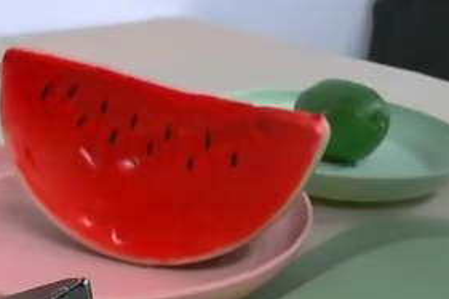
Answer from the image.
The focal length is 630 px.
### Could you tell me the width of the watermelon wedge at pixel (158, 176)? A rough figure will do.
Approximately 8 centimeters.

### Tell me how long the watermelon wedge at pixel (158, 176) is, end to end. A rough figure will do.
Approximately 13 centimeters.

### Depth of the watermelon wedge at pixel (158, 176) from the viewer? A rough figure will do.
Approximately 28 centimeters.

